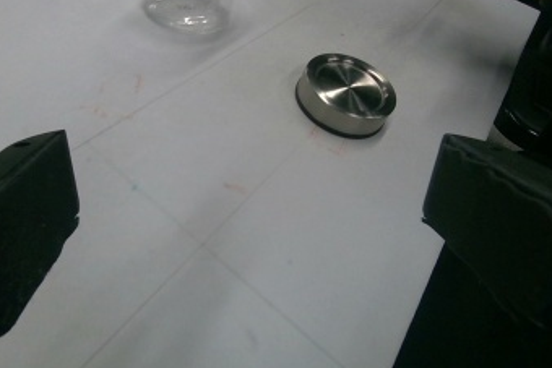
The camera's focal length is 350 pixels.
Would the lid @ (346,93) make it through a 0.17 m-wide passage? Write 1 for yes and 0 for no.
1
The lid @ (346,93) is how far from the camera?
256 mm
